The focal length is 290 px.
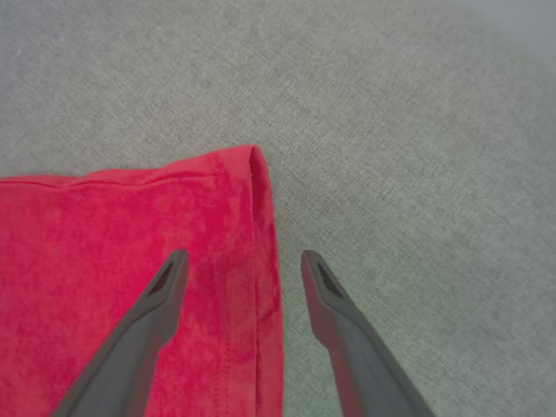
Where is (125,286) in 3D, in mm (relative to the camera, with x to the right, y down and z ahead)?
(-72, 38, 129)

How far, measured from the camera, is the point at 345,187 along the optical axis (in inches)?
5.74

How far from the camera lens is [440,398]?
0.141m

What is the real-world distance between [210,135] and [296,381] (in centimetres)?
12.4

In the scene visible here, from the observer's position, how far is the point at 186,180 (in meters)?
0.133

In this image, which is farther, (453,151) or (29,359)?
(453,151)

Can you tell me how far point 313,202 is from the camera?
5.62 inches

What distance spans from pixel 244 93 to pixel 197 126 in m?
0.030

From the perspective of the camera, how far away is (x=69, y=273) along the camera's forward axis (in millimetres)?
128

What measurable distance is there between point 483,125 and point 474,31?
0.062m

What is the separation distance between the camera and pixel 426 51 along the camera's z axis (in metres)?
0.167

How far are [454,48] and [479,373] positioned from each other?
17.1cm

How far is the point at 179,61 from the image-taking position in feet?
0.480

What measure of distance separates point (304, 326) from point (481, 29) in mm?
198

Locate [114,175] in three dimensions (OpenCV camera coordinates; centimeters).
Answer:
(-8.1, -1.6, 13.3)

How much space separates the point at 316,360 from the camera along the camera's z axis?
135 mm

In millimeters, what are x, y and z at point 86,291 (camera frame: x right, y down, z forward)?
(-92, 40, 128)

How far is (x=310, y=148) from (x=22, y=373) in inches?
6.92

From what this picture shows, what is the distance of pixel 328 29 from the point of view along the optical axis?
162mm

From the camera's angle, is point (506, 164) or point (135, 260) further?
point (506, 164)
